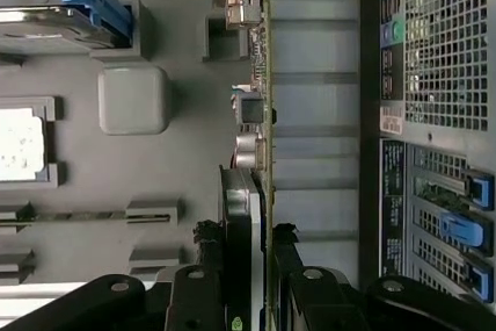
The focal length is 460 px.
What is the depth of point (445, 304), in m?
0.094
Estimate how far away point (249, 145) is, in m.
0.162
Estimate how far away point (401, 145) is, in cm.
32.6
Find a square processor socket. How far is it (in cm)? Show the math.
Position in the image: (14, 124)
Edge pixels: (17, 99), (18, 188)
Span in the image = √((18 − 17)² + (188 − 99)²) = 89 px
Physical span ≈ 6.3 cm
Depth = focal length × physical span / span in the image = 460 × 6.3 / 89 = 32.6 cm
